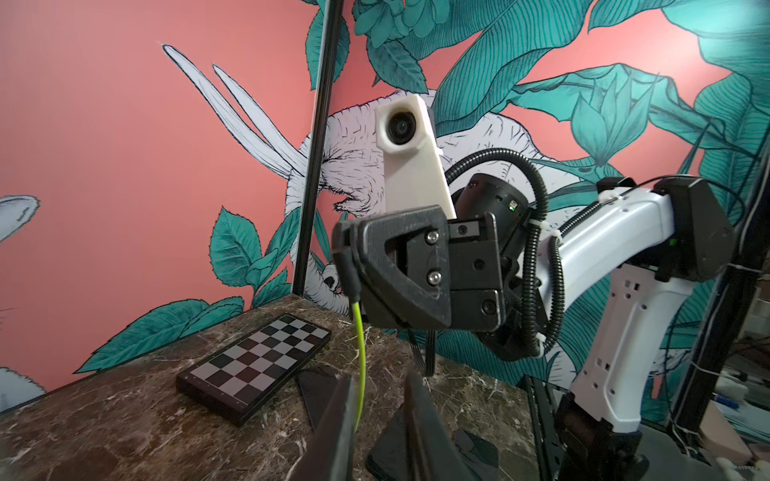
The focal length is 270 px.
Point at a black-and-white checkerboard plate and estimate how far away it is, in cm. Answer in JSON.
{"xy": [234, 381], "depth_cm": 46.1}
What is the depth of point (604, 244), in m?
0.275
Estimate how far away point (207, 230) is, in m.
0.634
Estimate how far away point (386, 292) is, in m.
0.116
